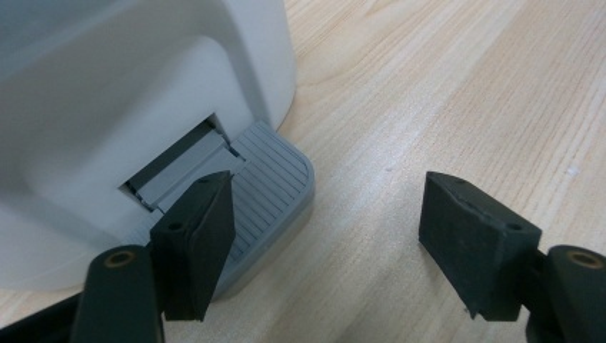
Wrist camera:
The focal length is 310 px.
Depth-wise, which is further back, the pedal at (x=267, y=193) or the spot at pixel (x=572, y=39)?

spot at pixel (x=572, y=39)

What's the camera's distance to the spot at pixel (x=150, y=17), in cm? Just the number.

7.6

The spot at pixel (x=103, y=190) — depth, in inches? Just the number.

3.9

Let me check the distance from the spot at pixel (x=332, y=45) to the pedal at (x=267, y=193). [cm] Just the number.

10.8

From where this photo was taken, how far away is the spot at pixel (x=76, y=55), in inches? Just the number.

2.7

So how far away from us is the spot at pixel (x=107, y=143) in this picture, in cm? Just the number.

9.1

